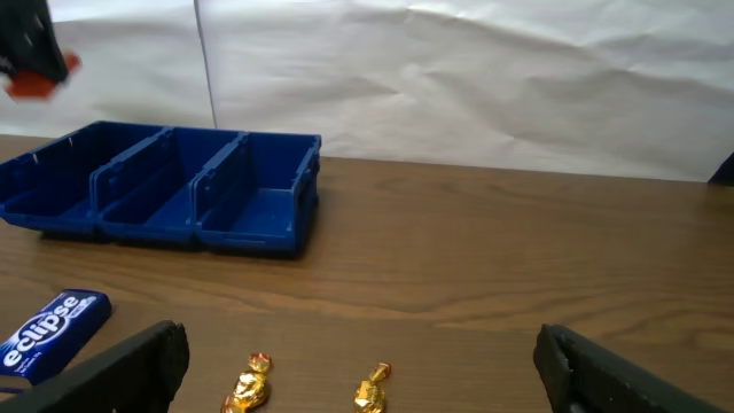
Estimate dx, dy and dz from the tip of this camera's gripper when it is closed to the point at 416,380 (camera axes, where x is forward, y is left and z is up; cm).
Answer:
(17.6, -3.8, -9.5)

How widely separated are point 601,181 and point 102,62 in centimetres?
78.9

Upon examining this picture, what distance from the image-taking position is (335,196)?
50.8cm

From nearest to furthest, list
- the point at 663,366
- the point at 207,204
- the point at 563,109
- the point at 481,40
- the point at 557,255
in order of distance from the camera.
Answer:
the point at 663,366
the point at 207,204
the point at 557,255
the point at 481,40
the point at 563,109

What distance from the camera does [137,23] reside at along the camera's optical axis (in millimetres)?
528

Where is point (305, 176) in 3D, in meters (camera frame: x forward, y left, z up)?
(0.399, 0.063, 0.036)

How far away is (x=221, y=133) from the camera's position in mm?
482

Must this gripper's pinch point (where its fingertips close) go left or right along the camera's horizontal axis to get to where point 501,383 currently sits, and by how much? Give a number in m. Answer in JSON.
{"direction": "right", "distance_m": 0.101}

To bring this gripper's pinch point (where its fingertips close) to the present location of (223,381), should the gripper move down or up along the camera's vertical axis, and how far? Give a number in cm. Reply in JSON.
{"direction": "down", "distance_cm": 9.2}

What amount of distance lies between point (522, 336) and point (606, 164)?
422 mm

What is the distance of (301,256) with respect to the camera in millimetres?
395

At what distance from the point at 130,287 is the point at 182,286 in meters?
0.047

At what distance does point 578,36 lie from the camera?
50.4 centimetres

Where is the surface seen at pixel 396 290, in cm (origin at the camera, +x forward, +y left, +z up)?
(35.7, -3.0, -7.6)

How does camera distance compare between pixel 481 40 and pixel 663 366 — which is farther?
pixel 481 40

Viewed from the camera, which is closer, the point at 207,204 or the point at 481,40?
the point at 207,204

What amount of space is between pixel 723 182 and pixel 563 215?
0.335m

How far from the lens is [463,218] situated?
0.474 meters

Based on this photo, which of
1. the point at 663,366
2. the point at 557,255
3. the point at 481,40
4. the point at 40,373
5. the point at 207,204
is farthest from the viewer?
the point at 481,40

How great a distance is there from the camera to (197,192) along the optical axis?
0.362 m

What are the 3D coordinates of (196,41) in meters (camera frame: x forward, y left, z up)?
(0.533, 0.240, 0.240)

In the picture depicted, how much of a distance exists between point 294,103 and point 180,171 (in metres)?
0.192

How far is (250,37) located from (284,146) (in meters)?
0.177

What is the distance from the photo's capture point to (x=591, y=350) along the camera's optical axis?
0.264ft

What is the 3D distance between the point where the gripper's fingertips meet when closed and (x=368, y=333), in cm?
22.3

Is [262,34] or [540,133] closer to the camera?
[262,34]

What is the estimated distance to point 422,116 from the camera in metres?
0.574
